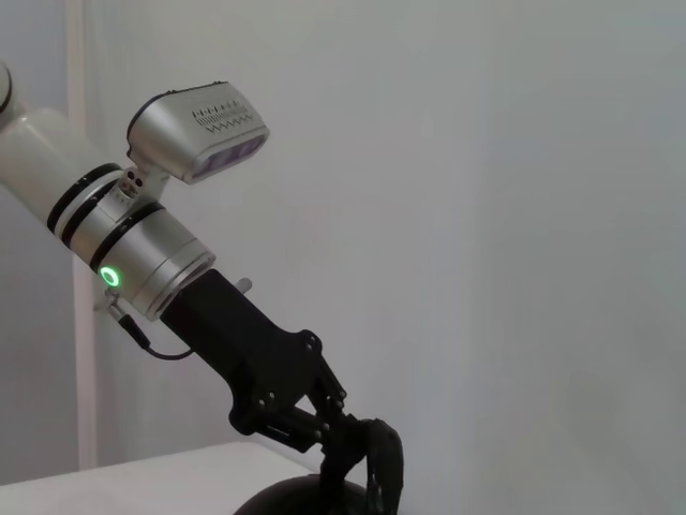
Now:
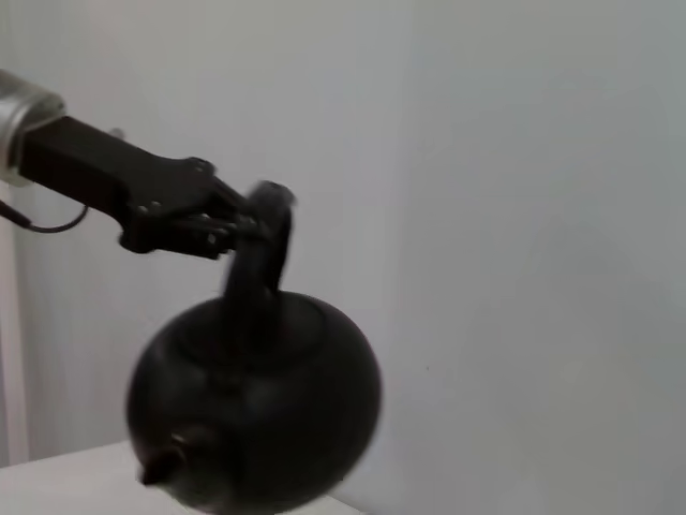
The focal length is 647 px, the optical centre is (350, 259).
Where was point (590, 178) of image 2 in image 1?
[672, 207]
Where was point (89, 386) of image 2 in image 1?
[159, 396]
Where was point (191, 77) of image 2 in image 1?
[267, 102]
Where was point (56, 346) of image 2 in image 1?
[128, 355]
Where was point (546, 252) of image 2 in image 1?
[624, 280]
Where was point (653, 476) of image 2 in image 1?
out of view
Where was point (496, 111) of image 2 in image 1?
[574, 138]
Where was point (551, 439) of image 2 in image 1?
[627, 470]
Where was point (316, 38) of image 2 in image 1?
[392, 65]
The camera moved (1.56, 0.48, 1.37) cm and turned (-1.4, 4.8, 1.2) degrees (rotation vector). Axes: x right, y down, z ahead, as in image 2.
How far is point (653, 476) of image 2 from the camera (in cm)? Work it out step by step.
Match in image 1: out of view, so can't triangulate
Depth by eye ≈ 42.9 cm
